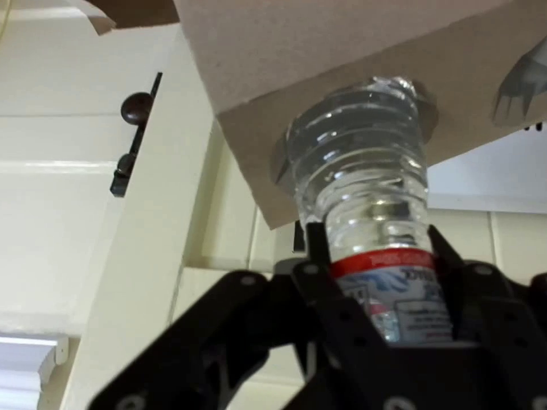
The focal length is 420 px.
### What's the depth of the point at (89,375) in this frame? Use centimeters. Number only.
40.8

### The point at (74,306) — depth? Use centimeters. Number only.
58.6

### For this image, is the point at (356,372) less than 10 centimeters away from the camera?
Yes

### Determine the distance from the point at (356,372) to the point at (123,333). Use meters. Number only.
0.392

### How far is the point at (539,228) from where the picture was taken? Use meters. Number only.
0.409

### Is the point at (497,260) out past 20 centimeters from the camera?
Yes

